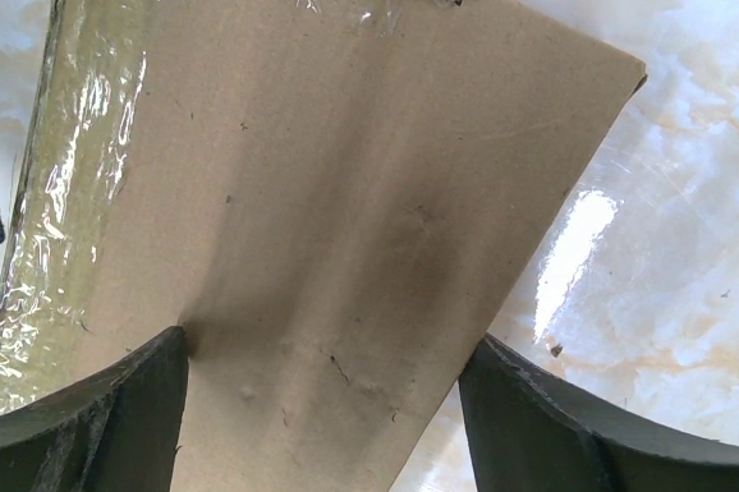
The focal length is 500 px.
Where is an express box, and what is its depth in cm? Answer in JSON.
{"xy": [316, 201], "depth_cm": 12.4}
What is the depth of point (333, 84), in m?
0.115
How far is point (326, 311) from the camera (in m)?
0.132
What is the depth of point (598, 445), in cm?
7.1
